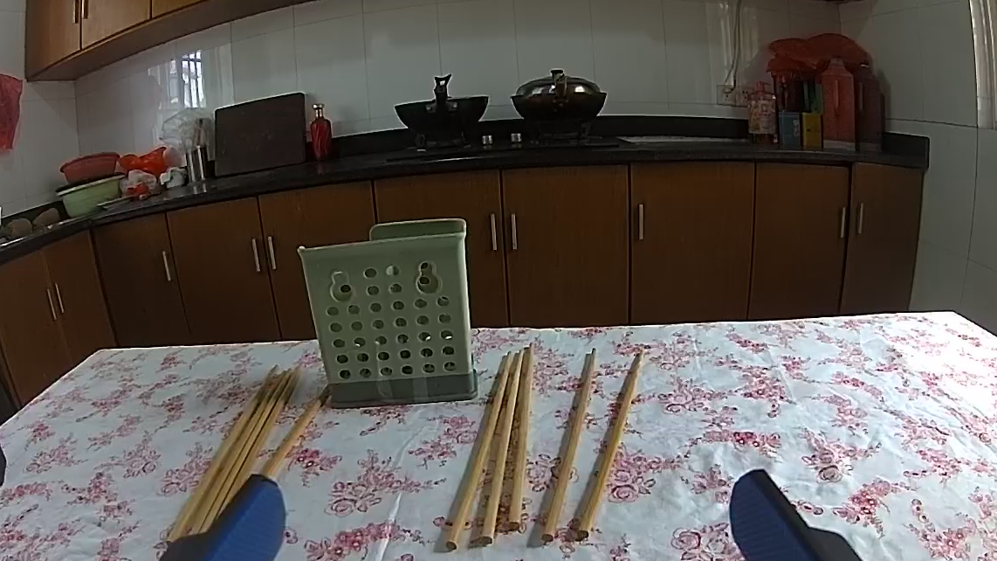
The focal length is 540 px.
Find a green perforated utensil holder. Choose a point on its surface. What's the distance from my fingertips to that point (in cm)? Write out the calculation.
Where the fingertips would meet: pixel (514, 478), depth ≈ 12.9 cm
Green perforated utensil holder: pixel (388, 299), depth ≈ 40.7 cm
Forward = object depth − fingertip depth = 40.7 − 12.9 = 27.8 cm
Right of the fingertips ≈ -9.5 cm
Down from the fingertips ≈ -6.1 cm
Distance = √(forward² + right² + down²) = √(27.8² + (-9.5)² + (-6.1)²) = 30.0 cm
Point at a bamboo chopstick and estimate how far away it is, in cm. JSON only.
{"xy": [631, 381], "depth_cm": 45.1}
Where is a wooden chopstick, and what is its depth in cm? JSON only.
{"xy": [457, 519], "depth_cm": 30.2}
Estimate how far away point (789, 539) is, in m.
0.083
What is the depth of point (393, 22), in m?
1.794
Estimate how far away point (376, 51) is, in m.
1.835
